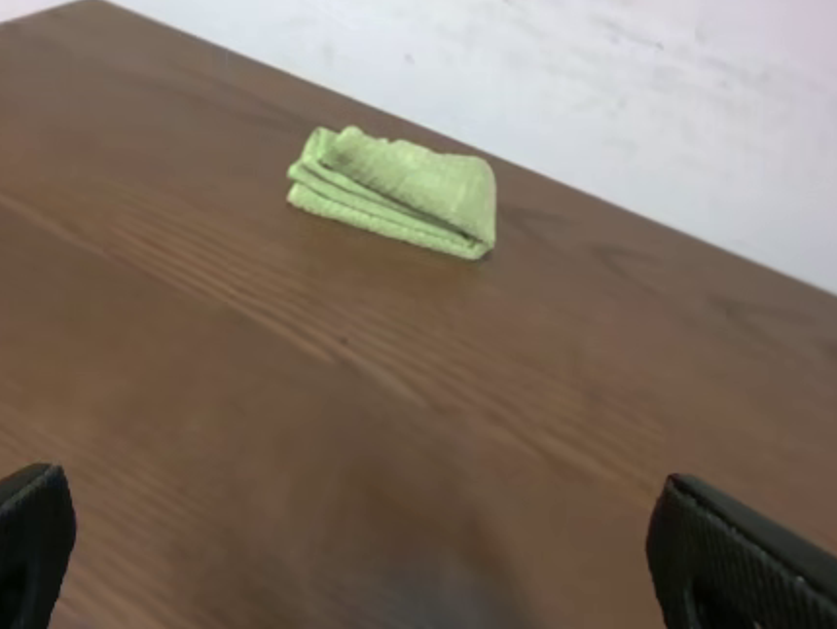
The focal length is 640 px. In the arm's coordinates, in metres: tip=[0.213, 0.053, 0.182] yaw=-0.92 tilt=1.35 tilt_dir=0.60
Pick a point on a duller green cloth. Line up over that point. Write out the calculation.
Duller green cloth: pixel (405, 191)
Going straight down, the gripper lands: below the image
Offset right in the image ≈ 0.076 m
Offset up in the image ≈ 0.369 m
Image right, in the arm's axes = (cos(yaw), sin(yaw)) = (cos(-0.92), sin(-0.92)) = (0.606, -0.796)
Image up, in the arm's axes = (-sin(yaw), cos(yaw)) = (0.796, 0.606)
Move = offset right × image right + offset up × image up = 0.076 × (0.606, -0.796) + 0.369 × (0.796, 0.606) = (0.340, 0.163) m
Goal = tip + move = (0.213, 0.053) + (0.340, 0.163) = (0.553, 0.216) m
Distance to move = √(0.340² + 0.163²) = 0.377 m
Lined up before moving (within 0.02 m)? 0.377 ≥ 0.02, so no
